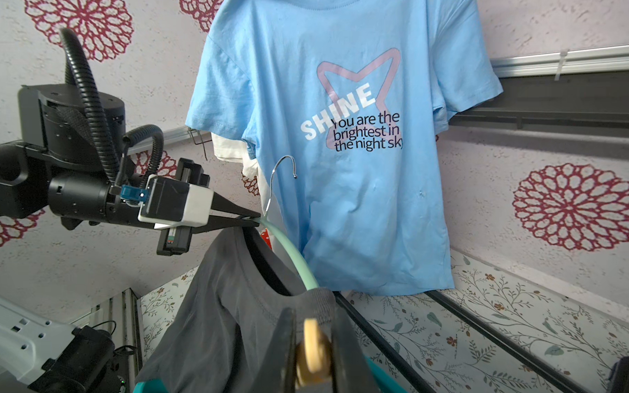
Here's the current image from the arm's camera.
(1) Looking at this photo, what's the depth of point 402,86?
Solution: 382 millimetres
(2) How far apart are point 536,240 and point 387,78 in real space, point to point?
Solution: 470 millimetres
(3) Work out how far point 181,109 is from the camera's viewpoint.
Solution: 649 millimetres
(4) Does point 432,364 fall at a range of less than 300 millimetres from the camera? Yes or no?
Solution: no
